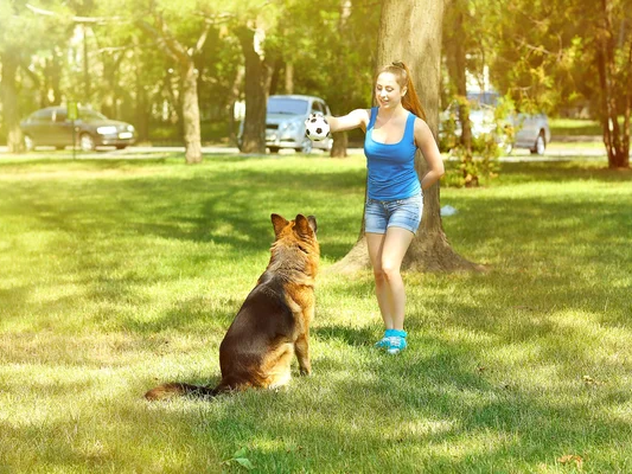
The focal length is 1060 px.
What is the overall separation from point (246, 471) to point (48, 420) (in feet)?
4.58

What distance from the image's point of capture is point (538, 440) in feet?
17.0

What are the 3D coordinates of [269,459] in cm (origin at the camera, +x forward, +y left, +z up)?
(487, 21, -102)

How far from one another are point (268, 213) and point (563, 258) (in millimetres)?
6242

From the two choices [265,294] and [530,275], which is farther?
[530,275]

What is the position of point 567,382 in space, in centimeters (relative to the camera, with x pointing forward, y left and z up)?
(637, -151, -87)

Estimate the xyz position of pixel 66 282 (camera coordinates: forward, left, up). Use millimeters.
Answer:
(10783, 2546, -467)

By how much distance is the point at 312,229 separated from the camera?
20.5ft

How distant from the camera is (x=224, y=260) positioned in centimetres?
1202

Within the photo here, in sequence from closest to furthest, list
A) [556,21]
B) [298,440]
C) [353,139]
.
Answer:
[298,440], [556,21], [353,139]

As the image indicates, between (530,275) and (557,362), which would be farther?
(530,275)

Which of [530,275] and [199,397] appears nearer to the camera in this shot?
[199,397]

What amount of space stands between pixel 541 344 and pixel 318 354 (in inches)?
64.7

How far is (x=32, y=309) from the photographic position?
9.27 meters

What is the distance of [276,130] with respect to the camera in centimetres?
3748

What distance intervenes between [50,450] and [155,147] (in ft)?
132

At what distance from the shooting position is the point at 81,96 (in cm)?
5657

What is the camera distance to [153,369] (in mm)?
6801

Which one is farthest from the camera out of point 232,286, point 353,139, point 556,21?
point 353,139

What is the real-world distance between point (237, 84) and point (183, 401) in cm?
4566

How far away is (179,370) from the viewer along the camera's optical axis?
6726mm

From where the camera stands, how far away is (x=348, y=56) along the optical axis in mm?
25874

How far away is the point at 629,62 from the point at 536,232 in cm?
1160
